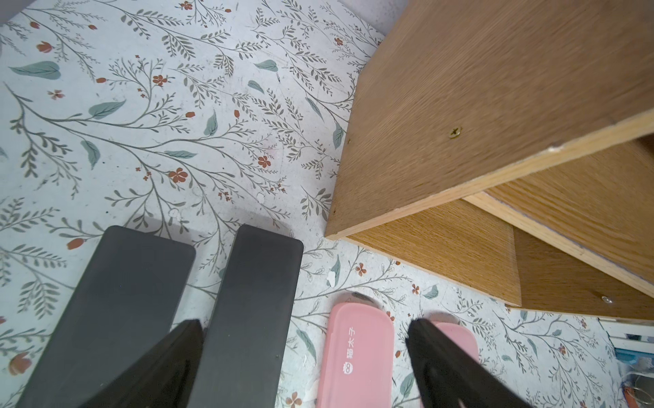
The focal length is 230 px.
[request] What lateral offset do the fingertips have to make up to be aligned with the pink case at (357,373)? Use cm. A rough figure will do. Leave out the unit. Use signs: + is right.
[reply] +5
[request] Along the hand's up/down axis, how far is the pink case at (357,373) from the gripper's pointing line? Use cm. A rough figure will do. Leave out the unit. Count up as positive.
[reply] -16
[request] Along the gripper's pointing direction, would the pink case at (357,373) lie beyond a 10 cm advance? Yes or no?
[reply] No.
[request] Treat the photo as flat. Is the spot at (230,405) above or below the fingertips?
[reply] Below.
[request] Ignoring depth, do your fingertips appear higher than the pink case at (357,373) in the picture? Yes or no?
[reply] Yes.
